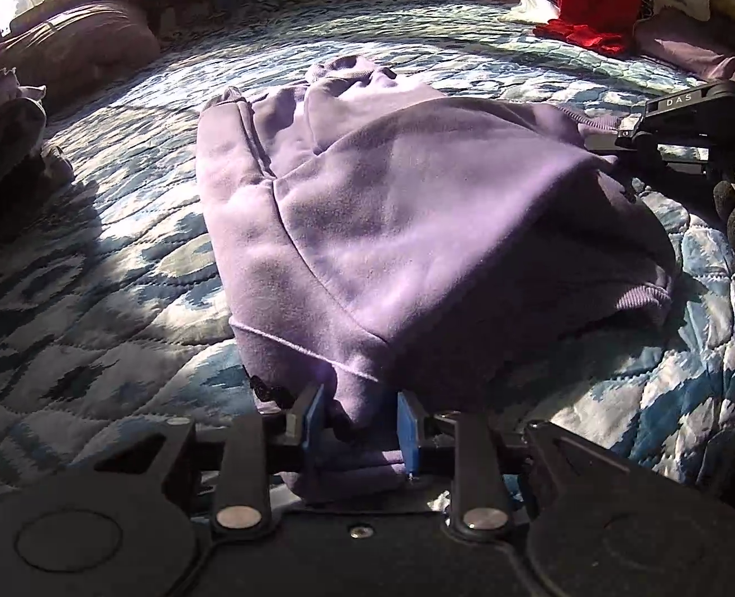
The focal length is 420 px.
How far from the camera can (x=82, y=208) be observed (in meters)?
0.323

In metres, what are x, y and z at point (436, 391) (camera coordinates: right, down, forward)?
(0.027, 0.036, 0.159)

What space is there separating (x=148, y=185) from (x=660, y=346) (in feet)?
1.295

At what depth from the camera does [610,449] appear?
13.7 centimetres

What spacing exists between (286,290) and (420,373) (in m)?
0.071

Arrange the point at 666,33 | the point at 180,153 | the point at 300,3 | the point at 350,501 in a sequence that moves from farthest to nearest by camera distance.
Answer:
1. the point at 300,3
2. the point at 666,33
3. the point at 180,153
4. the point at 350,501

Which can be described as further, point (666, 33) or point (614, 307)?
point (666, 33)

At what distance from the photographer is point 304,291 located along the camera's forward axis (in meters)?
0.184

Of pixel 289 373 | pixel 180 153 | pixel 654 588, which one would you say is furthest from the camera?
pixel 180 153

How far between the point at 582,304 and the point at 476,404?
0.241ft

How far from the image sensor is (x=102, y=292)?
225 millimetres

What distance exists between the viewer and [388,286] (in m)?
0.174

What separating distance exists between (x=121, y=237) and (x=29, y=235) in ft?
0.505

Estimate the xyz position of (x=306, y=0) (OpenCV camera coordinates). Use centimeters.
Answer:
(-24.7, -123.3, 138.8)

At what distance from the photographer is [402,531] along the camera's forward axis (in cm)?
5.9

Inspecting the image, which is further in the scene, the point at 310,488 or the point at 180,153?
the point at 180,153

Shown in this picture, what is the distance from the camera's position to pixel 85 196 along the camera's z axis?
342 millimetres

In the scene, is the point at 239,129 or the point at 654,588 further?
the point at 239,129

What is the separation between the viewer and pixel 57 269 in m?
0.252

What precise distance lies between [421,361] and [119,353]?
0.153 m

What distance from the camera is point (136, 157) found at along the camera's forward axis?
386 millimetres

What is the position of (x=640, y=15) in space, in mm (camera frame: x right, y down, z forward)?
(561, -580, 563)

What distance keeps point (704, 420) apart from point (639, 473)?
128 mm
